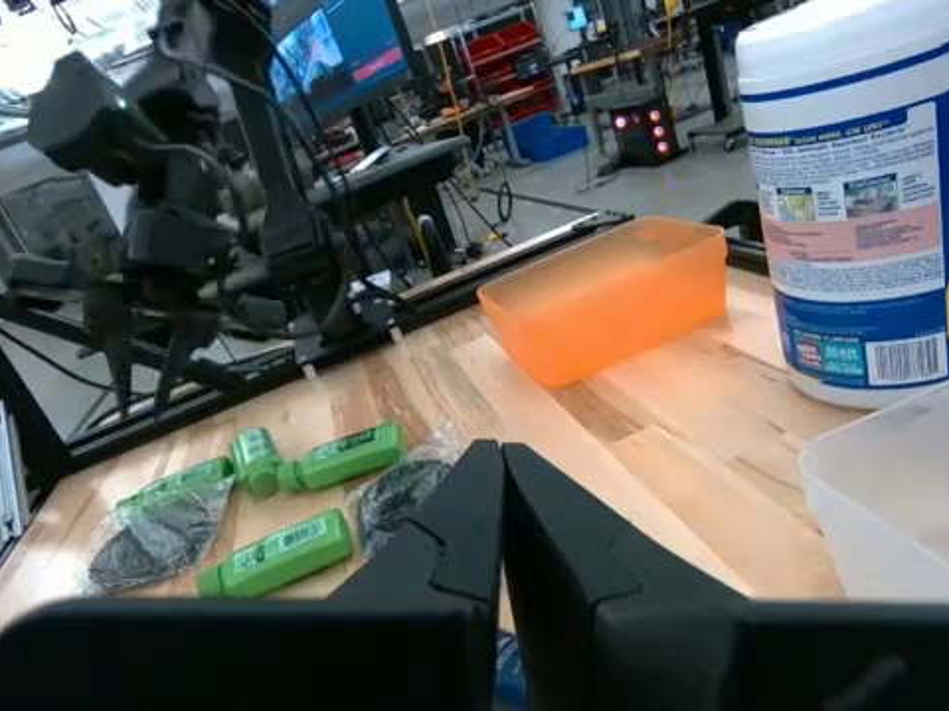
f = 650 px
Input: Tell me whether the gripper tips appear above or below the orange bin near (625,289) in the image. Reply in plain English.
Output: In the image, the gripper tips are below the orange bin near (625,289).
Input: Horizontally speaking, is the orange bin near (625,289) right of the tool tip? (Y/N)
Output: Y
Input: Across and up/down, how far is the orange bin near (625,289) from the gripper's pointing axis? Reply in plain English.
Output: The sideways and vertical offset from the gripper's axis to the orange bin near (625,289) is 12.5 centimeters to the right and 6.2 centimeters down.
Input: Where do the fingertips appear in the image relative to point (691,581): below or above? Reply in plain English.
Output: The fingertips appear above point (691,581) in the image.
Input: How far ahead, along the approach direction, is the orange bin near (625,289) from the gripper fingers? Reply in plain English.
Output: Along the gripper's pointing direction, the orange bin near (625,289) lies ahead of the fingertips by 36.4 centimeters.
